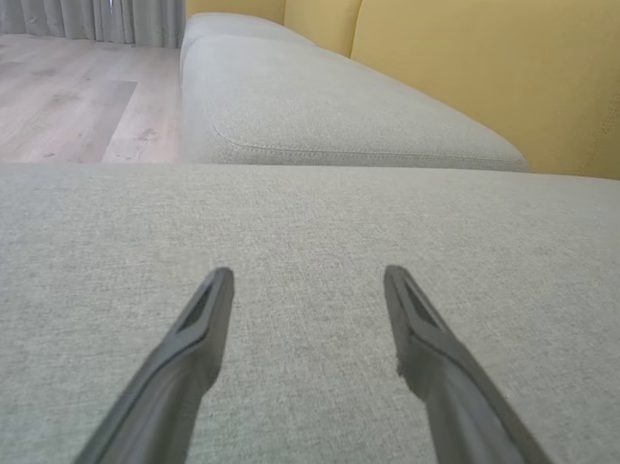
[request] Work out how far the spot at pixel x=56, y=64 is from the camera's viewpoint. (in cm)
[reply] 213.2 cm.
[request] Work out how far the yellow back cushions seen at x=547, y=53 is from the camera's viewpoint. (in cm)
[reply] 68.4 cm.
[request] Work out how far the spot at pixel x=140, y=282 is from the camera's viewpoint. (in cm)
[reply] 17.0 cm.
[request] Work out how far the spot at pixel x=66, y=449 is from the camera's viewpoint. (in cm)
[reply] 10.6 cm.
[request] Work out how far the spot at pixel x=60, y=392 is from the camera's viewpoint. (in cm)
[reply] 12.1 cm.
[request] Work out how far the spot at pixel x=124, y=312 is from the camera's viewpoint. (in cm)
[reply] 15.3 cm.
